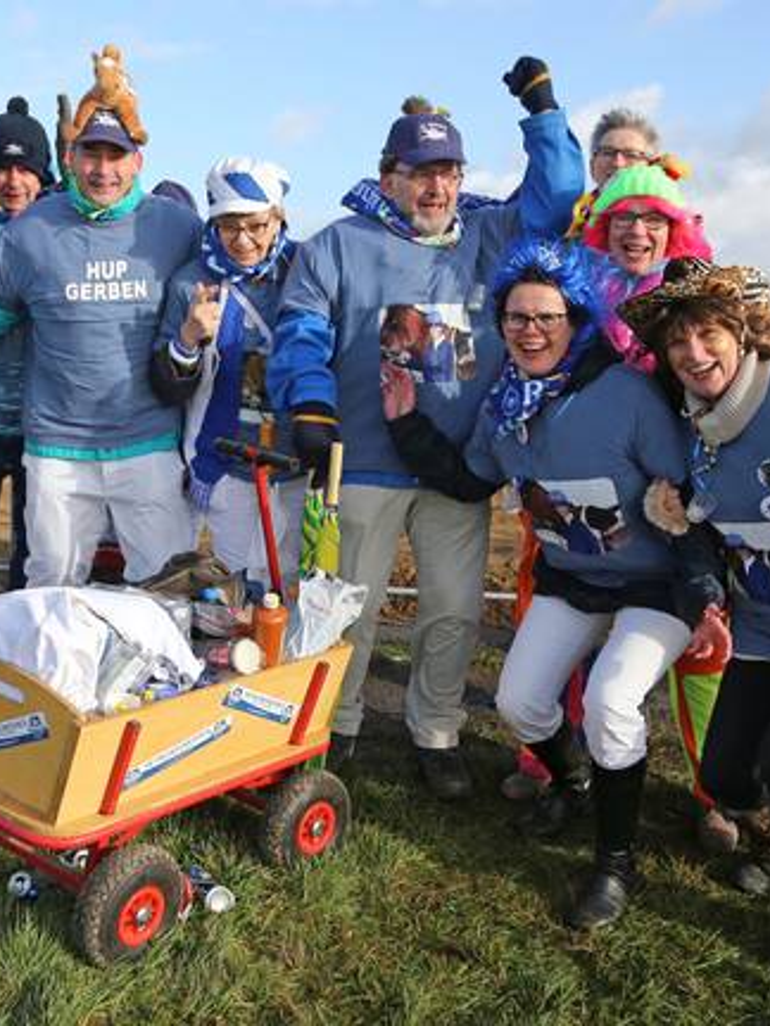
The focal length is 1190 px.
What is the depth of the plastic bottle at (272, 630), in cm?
354.5
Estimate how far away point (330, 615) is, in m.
3.693
